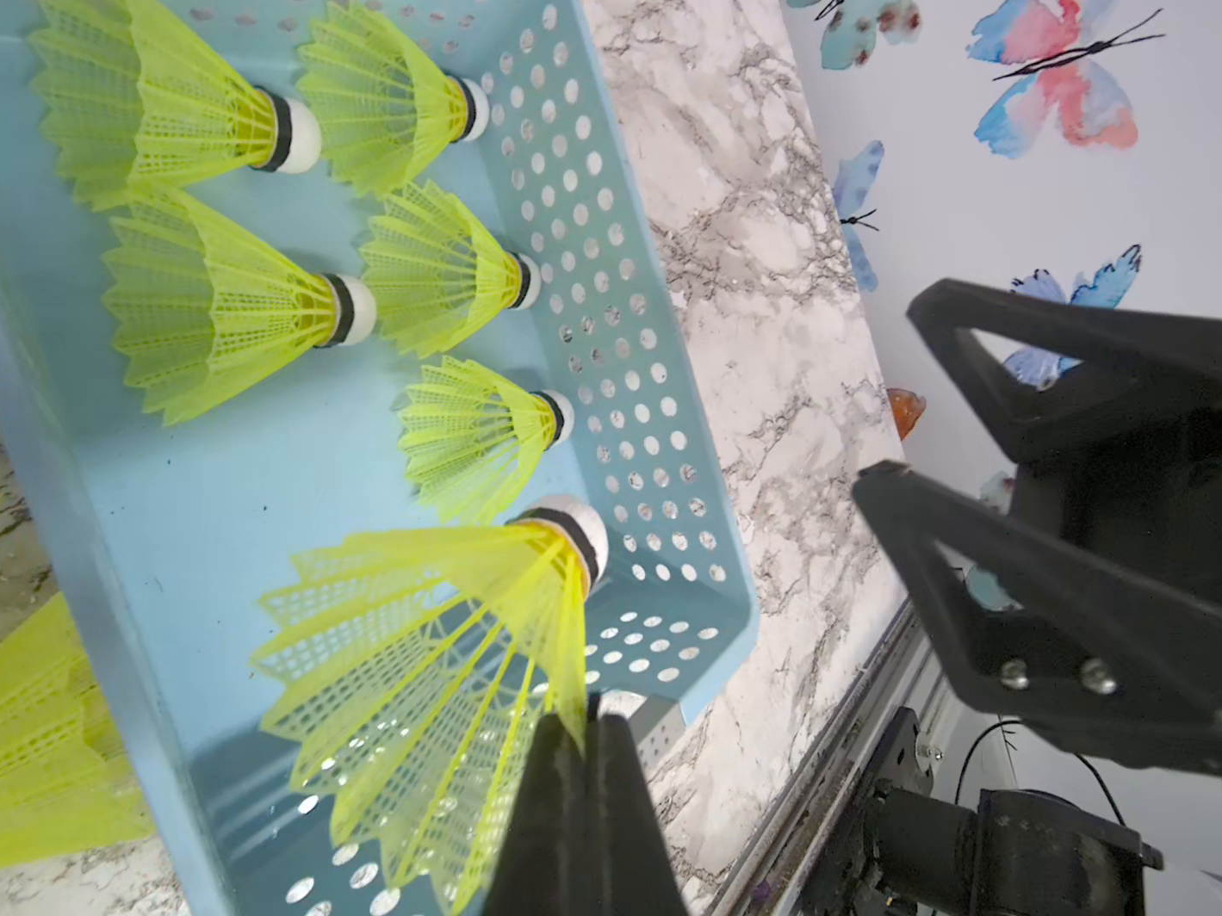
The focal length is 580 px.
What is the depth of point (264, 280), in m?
0.178
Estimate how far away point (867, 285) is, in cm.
63.0
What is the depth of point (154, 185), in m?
0.177
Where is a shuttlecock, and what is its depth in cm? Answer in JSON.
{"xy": [157, 114], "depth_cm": 16.5}
